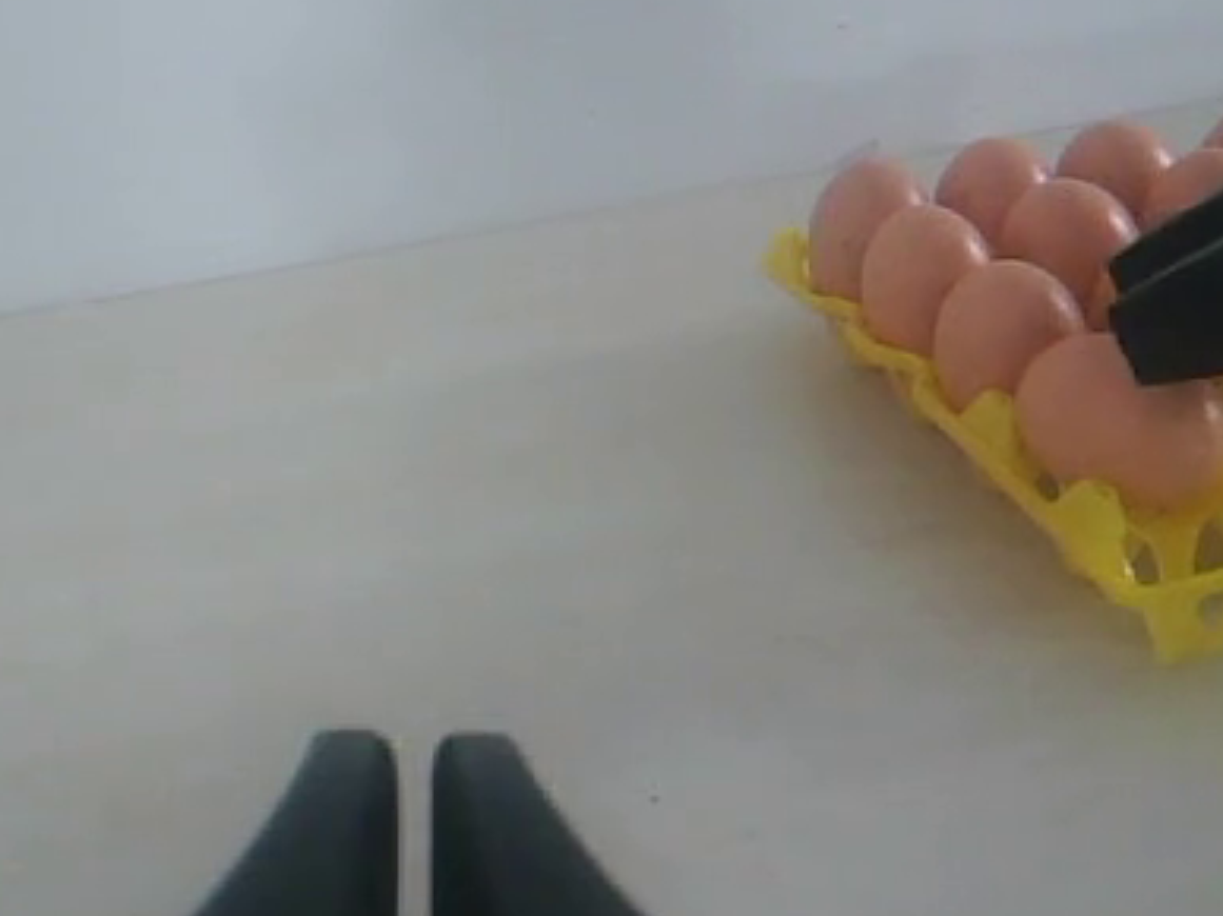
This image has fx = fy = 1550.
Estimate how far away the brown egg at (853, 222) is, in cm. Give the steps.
Actual size ≈ 4.7 cm
Opposite edges: (812, 282), (897, 161)
Apparent size = sqrt((897 - 812)^2 + (282 - 161)^2) = 148 px
Distance = focal length * actual size / apparent size = 1550 * 4.7 / 148 = 49.2 cm
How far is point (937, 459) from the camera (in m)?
0.491
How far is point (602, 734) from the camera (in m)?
0.406
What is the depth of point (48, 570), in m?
0.503
